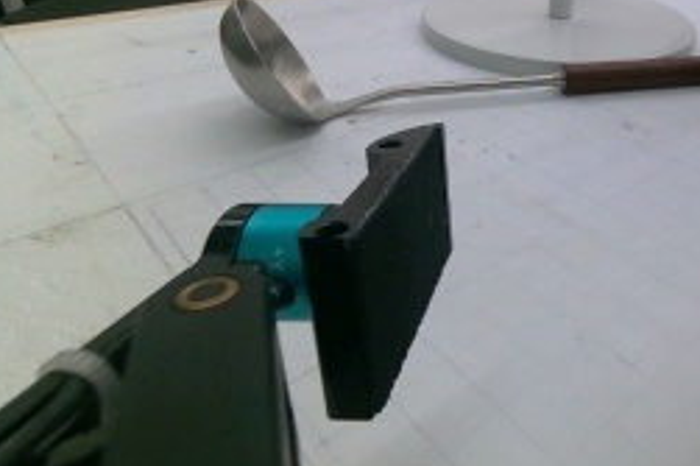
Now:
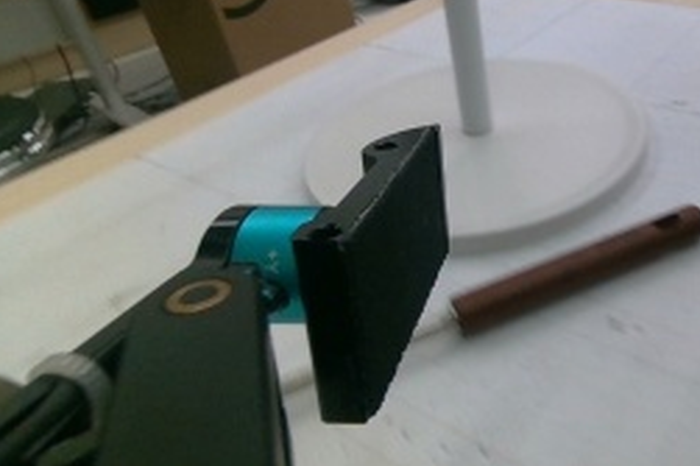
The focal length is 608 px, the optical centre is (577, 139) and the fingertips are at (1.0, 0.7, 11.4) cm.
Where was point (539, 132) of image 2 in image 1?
[610, 27]
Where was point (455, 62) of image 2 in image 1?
out of view
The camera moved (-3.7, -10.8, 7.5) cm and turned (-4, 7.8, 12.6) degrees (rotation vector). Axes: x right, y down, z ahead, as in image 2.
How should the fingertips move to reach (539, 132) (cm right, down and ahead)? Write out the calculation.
Match in image 1: (610, 27)
Lens distortion: small
Corrected for the turn = (610, 27) rotated by (4, -7.8, -12.6) degrees = (497, -13)
Disparity in y = -13 - 132 = -145 px
Pixels from centre = -13 - 139 = -152 px
Depth = (focal length · move down - pixels from centre · move ahead) / disparity = (608 · (-10.8) - (-152) · 7.5) / (-145) = (-6566.4 - (-1140)) / (-145) = -5426.4 / (-145) = 37.4 cm
Right of the camera = (x - centre x) · depth / focal length = (539 - 577) · 37.4 / 608 = -2.3 cm
Down from the camera = (y - centre y) · depth / focal length = (132 - 139) · 37.4 / 608 = -0.4 cm
Offset = (right, down, depth) - fingertips = (-2.3, -0.4, 37.4) - (1.0, 0.7, 11.4) = (-3.3, -1.1, 26.0) cm
Between the fingers? no
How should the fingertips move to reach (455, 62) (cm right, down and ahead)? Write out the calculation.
Match in image 1: out of view, so can't triangulate
Depth ≈ 35.1 cm
Right of the camera = (x - centre x) · depth / focal length = (455 - 577) · 35.1 / 608 = -7.0 cm
Down from the camera = (y - centre y) · depth / focal length = (62 - 139) · 35.1 / 608 = -4.4 cm
Offset = (right, down, depth) - fingertips = (-7.0, -4.4, 35.1) - (1.0, 0.7, 11.4) = (-8.0, -5.1, 23.7) cm
Between the fingers? no
